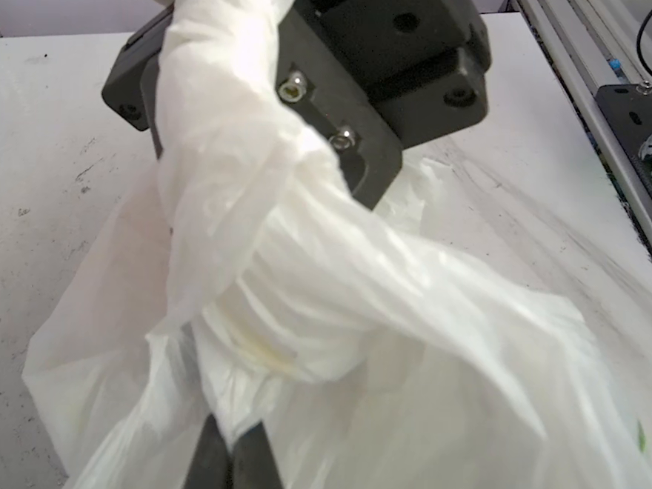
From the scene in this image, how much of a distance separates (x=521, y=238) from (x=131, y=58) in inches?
13.05

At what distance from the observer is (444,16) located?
12.3 centimetres

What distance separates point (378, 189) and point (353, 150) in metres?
0.014

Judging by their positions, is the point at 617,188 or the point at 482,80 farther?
the point at 617,188

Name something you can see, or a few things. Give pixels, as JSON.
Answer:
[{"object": "knot", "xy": [261, 315]}]

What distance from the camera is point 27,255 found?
378mm

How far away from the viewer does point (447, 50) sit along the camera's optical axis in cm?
13.1

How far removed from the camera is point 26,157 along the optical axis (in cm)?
44.1

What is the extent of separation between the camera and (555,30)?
0.559m

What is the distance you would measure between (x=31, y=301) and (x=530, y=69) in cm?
49.8

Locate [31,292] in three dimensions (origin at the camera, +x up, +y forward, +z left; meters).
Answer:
(-0.035, 0.359, 0.226)

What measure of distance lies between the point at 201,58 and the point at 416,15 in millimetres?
65

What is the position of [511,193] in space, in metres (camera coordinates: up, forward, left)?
(0.041, 0.425, -0.142)

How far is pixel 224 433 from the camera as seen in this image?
0.089 m

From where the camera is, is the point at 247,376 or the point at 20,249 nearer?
the point at 247,376

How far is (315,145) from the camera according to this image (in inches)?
3.15

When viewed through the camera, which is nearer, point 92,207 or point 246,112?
point 246,112

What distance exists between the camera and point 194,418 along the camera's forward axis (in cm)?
10.6
